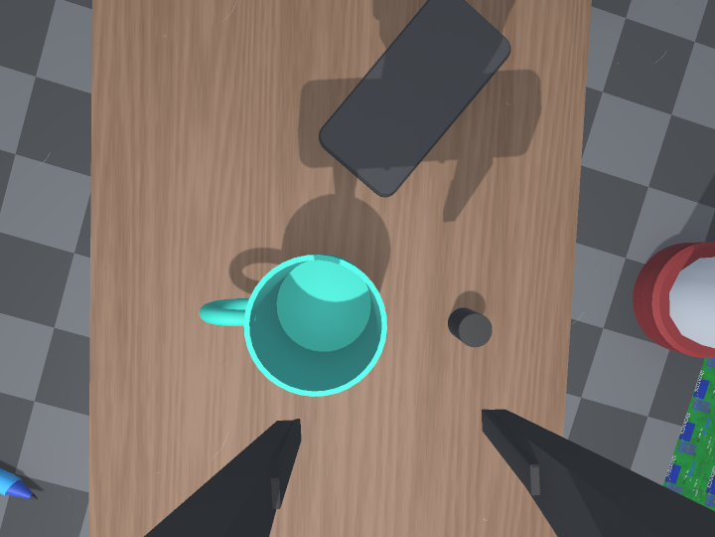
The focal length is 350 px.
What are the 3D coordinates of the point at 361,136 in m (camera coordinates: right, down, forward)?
(0.003, -0.099, 0.266)

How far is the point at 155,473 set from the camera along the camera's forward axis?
0.918 feet

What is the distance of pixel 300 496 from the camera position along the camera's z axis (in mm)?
285

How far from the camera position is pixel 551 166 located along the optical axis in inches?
11.07

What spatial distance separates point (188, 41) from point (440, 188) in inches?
8.72

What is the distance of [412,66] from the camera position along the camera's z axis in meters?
0.266

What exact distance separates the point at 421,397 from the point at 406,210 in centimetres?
15.0

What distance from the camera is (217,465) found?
0.924 ft

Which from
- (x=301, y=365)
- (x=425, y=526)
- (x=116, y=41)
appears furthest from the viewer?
(x=425, y=526)

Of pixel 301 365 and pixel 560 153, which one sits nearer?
pixel 301 365

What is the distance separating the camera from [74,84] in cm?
26.6

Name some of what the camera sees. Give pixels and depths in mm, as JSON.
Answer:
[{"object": "phone", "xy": [414, 93], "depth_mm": 266}, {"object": "mug", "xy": [309, 324], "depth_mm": 275}, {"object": "cylinder", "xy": [470, 327], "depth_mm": 257}]

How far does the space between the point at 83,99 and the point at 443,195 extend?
28.3 centimetres

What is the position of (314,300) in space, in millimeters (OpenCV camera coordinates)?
(-34, 25, 275)

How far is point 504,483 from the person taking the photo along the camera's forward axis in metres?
0.291

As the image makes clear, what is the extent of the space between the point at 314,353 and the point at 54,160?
245 millimetres

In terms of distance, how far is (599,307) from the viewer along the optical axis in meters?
0.289
